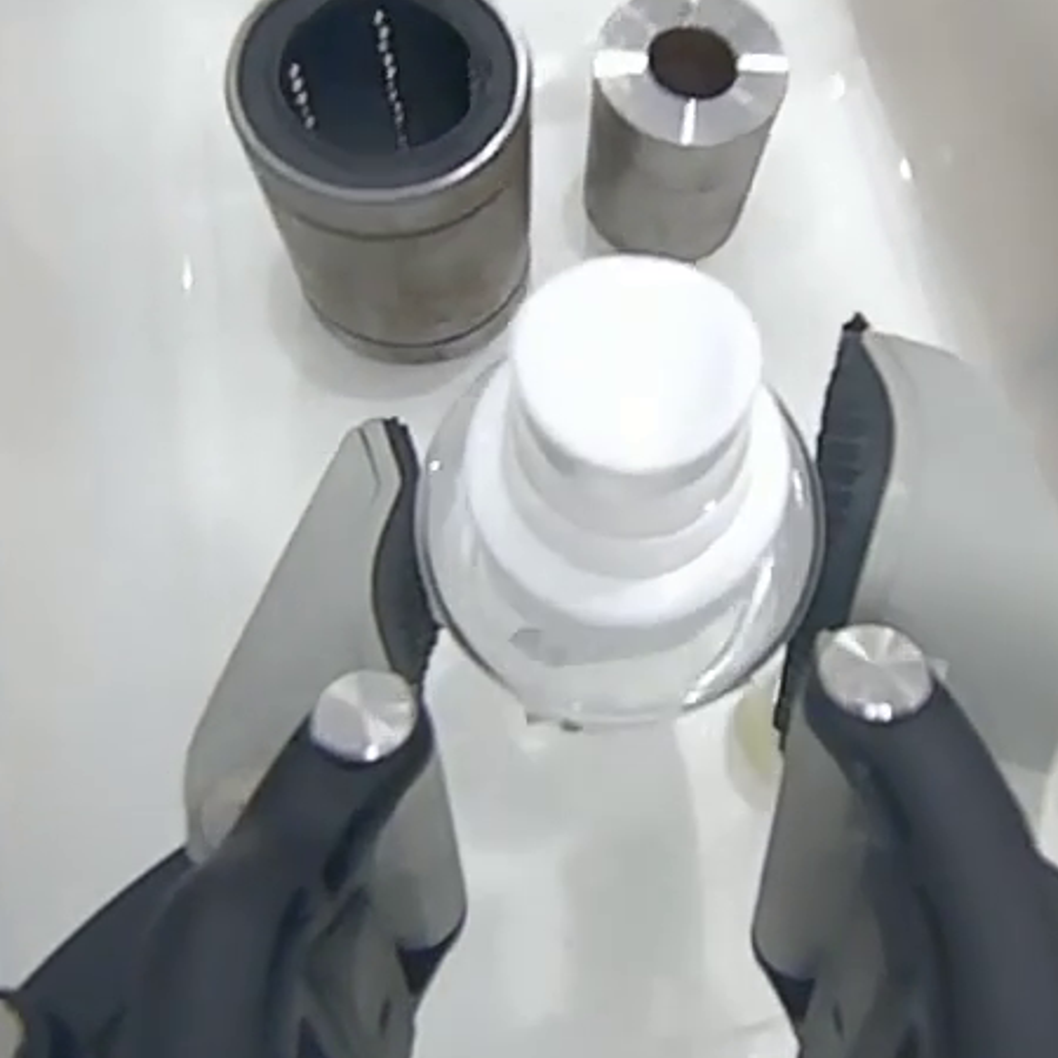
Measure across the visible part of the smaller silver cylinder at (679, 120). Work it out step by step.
Actual size ≈ 3.4 cm
Edge pixels: (591, 107), (770, 135)
Apparent size = sqrt((770 - 591)^2 + (135 - 107)^2) = 181 px
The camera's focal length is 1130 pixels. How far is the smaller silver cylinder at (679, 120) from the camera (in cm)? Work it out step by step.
Distance = focal length * actual size / apparent size = 1130 * 3.4 / 181 = 21.2 cm
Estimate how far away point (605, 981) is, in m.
0.210
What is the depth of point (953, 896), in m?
0.073
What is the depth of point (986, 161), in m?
0.236
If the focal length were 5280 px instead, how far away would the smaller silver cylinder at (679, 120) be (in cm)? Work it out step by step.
Distance = focal length * actual size / apparent size = 5280 * 3.4 / 181 = 99.2 cm
